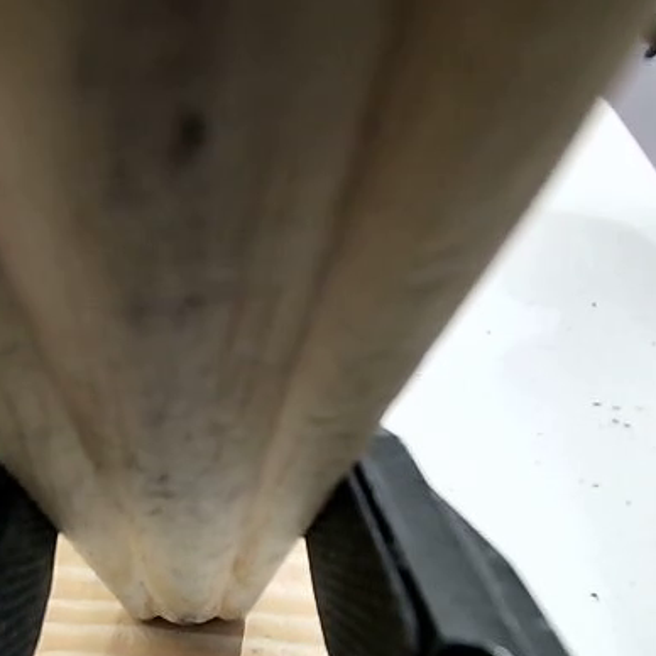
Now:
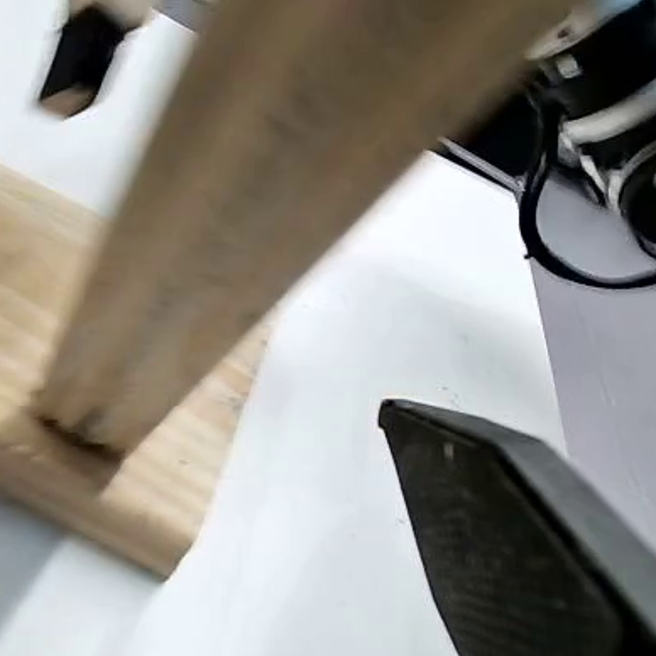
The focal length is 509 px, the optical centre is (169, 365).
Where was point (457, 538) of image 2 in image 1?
on the gripper
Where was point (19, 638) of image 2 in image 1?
out of view
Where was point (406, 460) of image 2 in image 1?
on the gripper
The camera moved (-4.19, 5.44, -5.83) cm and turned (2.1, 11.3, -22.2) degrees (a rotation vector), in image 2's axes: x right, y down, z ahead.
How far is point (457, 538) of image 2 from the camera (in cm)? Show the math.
In image 1: it moves with the camera, so can't triangulate
Depth by eye ≈ 7.3 cm
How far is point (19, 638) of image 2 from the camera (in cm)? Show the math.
In image 1: out of view, so can't triangulate
Depth by eye ≈ 14.4 cm
